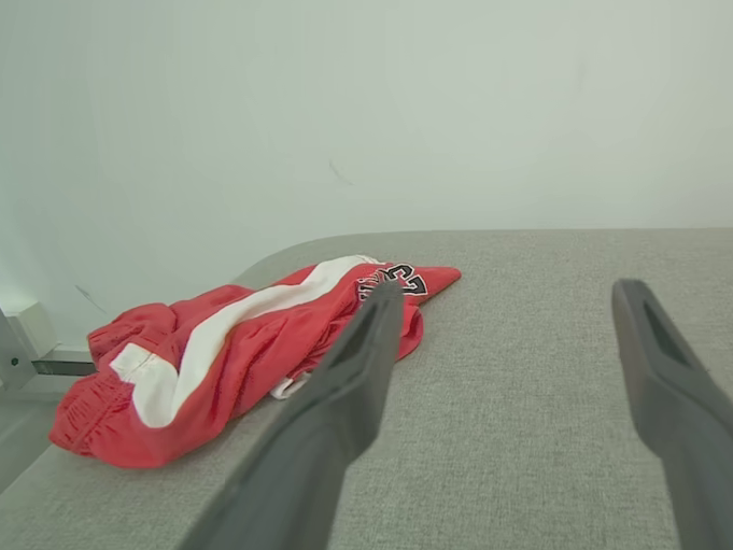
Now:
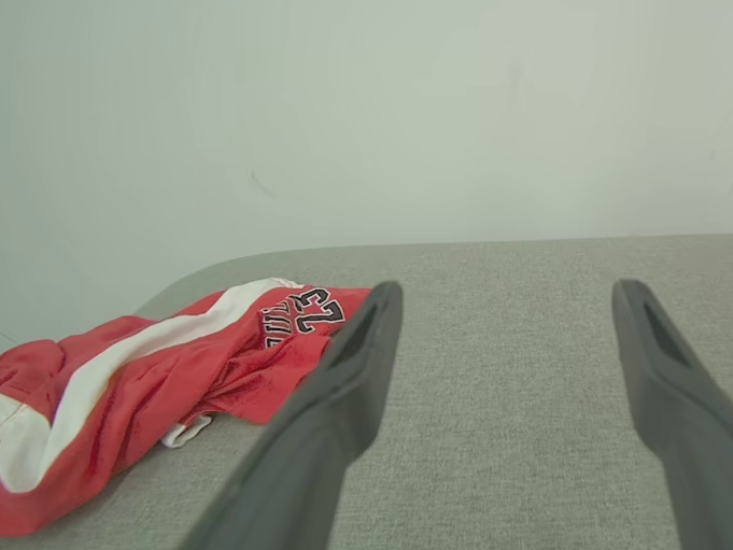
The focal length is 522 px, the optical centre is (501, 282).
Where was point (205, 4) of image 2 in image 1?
[293, 1]
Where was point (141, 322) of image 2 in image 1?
[242, 290]
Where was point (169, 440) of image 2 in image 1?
[277, 392]
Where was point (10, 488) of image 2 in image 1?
[147, 423]
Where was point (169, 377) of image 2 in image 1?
[279, 335]
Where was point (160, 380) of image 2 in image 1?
[272, 338]
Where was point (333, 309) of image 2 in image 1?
[417, 283]
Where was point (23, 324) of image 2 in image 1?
[115, 297]
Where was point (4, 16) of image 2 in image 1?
[111, 12]
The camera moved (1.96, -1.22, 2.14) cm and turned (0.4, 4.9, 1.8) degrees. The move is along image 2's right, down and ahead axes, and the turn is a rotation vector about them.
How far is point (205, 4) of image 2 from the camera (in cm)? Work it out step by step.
Match in image 1: (293, 1)
Lens distortion: too large to triangulate
Depth ≈ 54.5 cm
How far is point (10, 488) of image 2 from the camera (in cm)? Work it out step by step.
Match in image 1: (147, 423)
Lens distortion: too large to triangulate
Depth ≈ 21.4 cm
